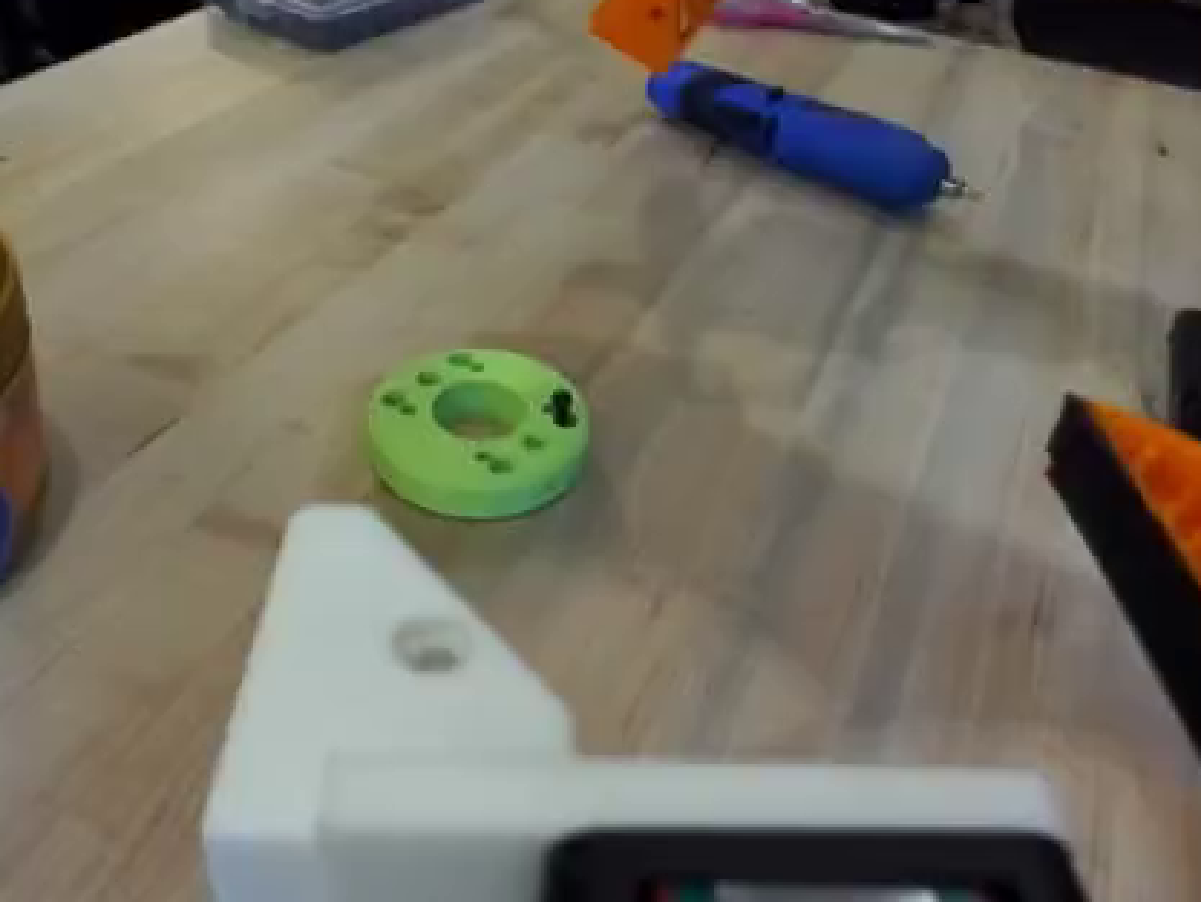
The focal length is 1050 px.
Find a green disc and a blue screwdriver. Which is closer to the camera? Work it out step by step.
Green disc: pixel (476, 422), depth ≈ 43.7 cm
Blue screwdriver: pixel (859, 154), depth ≈ 61.8 cm
Compare the depths: 43.7 < 61.8
Closer to the camera: green disc
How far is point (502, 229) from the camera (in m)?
0.57
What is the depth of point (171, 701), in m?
0.33
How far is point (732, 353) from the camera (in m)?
0.50
